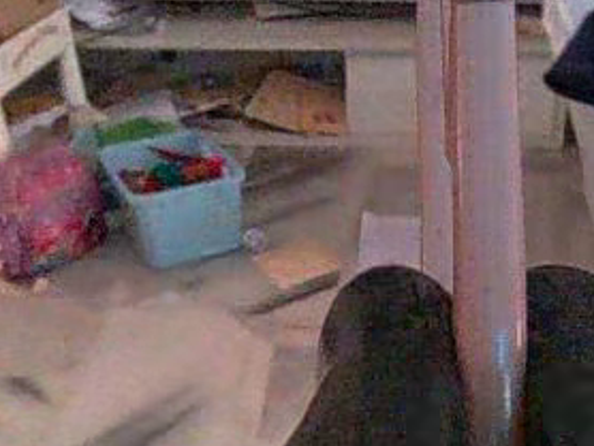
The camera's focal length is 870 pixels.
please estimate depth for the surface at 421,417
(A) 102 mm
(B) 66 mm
(B)
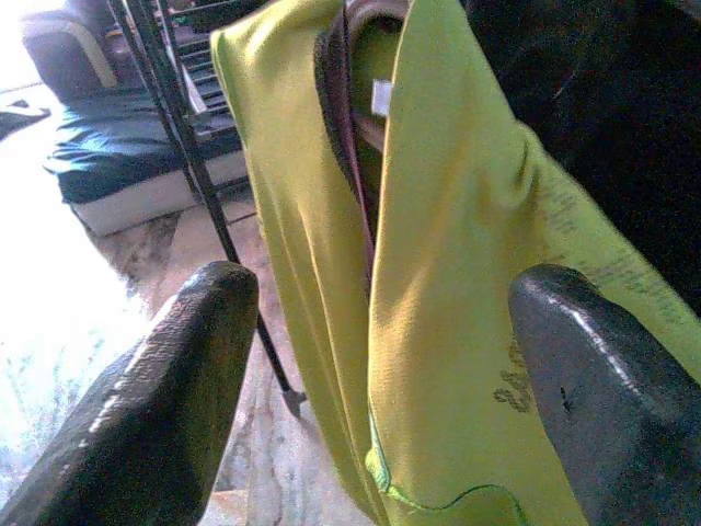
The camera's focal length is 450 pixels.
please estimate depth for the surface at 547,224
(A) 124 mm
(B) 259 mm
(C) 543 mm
(A)
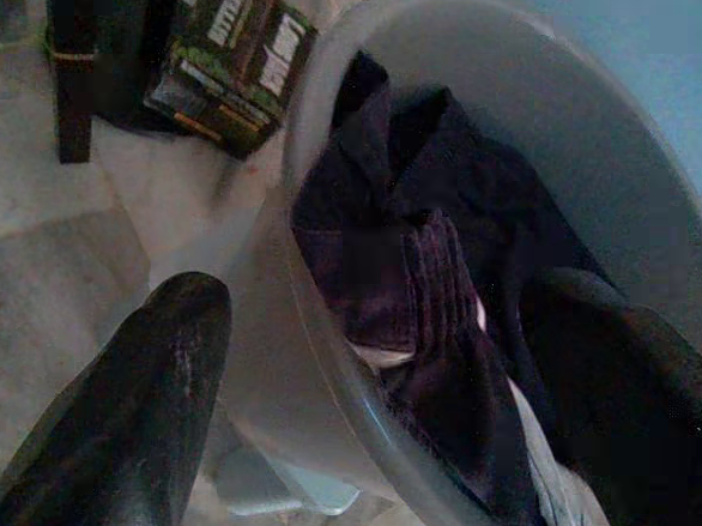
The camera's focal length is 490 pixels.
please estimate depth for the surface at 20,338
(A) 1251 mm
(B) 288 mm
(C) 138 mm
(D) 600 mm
(D)
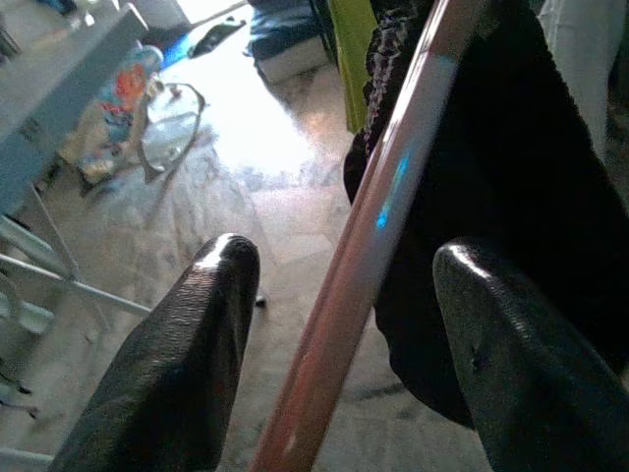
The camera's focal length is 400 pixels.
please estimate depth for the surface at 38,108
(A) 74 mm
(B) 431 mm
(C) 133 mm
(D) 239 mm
(B)
